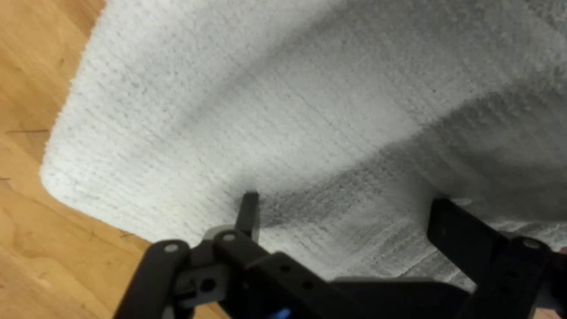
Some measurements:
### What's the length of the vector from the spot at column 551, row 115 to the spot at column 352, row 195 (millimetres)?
85 millimetres

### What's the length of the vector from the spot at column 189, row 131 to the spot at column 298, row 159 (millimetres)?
52 millimetres

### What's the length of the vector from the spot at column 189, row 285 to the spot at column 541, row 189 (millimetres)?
149 millimetres

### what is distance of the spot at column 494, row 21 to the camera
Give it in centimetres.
11.9 centimetres

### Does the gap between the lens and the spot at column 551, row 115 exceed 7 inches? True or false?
false

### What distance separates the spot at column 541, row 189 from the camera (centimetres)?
14.1 centimetres

